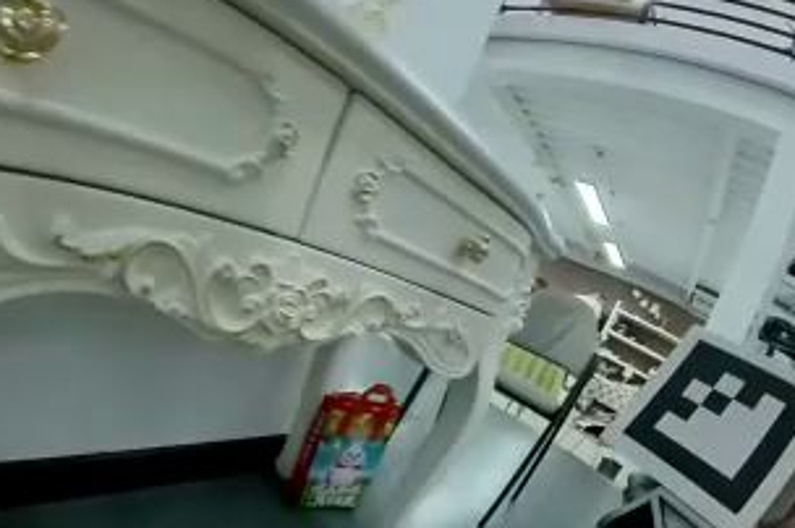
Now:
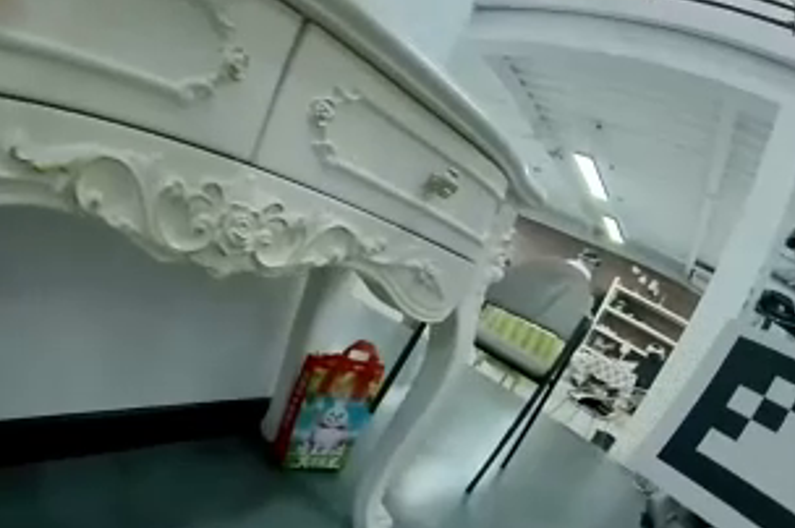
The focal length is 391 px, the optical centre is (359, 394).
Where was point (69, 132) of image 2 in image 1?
[115, 215]
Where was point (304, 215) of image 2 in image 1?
[346, 288]
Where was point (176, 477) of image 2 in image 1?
[193, 517]
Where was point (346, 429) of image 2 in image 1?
[362, 469]
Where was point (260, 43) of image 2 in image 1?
[307, 115]
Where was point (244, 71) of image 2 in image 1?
[293, 148]
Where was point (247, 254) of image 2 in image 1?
[292, 331]
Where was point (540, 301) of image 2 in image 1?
[548, 336]
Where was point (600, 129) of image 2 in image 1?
[601, 156]
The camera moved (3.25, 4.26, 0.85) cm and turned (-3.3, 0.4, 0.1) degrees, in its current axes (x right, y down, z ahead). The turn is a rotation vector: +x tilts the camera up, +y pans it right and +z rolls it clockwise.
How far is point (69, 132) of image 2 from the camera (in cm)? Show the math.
Match in image 1: (115, 215)
Lens distortion: too large to triangulate
Estimated depth ≈ 16.8 cm
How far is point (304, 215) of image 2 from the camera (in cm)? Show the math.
Match in image 1: (346, 288)
Lens distortion: too large to triangulate
Estimated depth ≈ 31.7 cm
